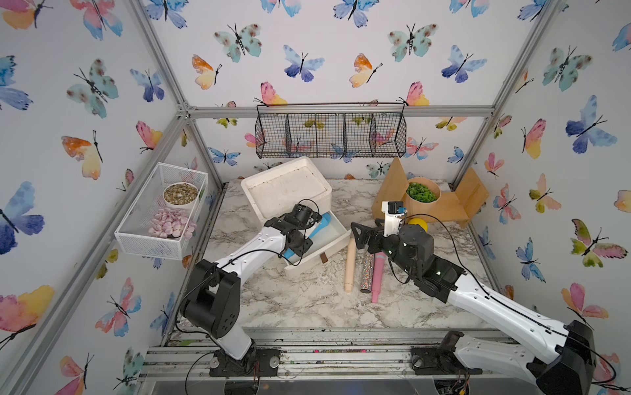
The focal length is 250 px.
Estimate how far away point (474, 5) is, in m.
0.727
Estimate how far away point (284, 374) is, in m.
0.736
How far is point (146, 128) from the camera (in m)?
0.792
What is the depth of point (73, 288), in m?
0.497
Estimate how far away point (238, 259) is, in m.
0.504
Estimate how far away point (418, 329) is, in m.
0.824
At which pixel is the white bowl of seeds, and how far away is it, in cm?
(177, 194), 73.5 cm
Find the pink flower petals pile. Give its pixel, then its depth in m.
(168, 223), 0.637 m
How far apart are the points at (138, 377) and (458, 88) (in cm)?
140.0
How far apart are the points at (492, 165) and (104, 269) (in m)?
1.333
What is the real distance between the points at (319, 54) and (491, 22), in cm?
52.8
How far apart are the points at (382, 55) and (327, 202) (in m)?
0.528
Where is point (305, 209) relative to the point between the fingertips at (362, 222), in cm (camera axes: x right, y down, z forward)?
-16.8, -4.0, -1.2
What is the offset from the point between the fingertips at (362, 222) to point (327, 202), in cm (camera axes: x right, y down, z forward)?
-10.1, -6.4, 14.9
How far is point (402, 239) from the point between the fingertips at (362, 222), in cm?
20.4
